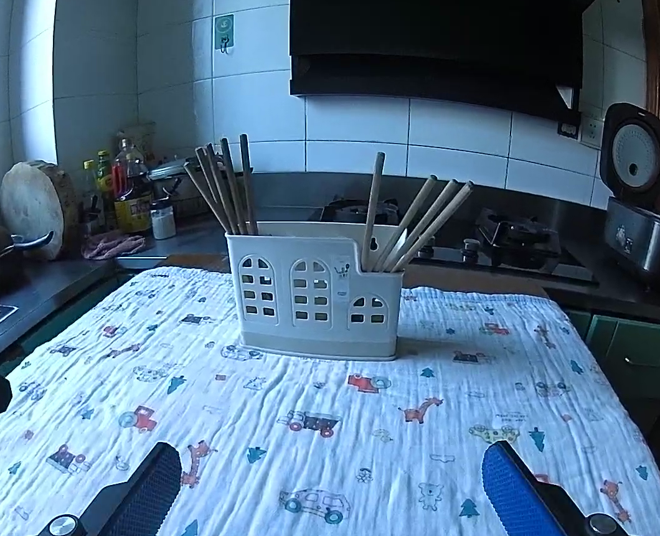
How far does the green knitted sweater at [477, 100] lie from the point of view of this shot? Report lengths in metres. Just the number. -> No green knitted sweater visible.
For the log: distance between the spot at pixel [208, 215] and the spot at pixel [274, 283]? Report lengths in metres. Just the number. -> 0.864
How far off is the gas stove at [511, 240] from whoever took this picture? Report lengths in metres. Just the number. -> 0.913
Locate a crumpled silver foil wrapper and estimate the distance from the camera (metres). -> Not found.
